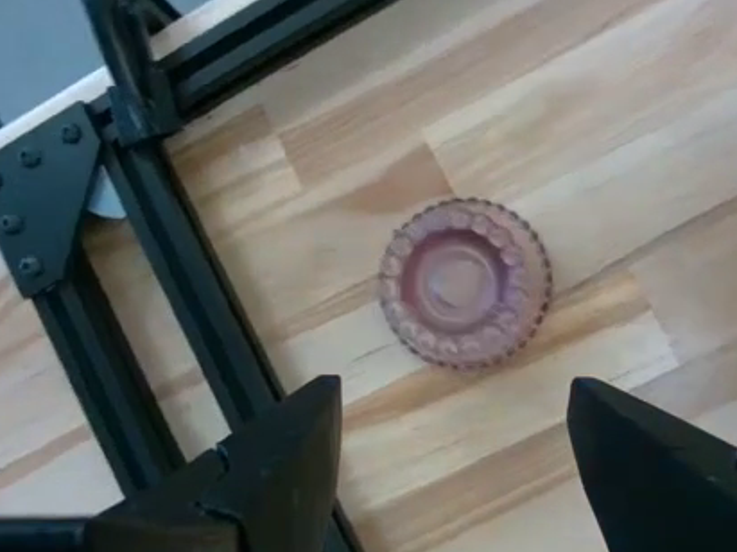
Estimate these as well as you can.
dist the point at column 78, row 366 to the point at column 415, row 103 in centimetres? 17.9 centimetres
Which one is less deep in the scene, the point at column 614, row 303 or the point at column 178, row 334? the point at column 614, row 303
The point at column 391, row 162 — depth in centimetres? 24.5 centimetres
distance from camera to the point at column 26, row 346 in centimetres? 27.5 centimetres
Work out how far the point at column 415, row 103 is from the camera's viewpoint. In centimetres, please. 24.4 centimetres
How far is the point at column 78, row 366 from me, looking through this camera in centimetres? 24.9 centimetres
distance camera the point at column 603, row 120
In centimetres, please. 22.8 centimetres
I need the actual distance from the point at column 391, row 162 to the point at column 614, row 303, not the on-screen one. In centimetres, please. 10.7 centimetres
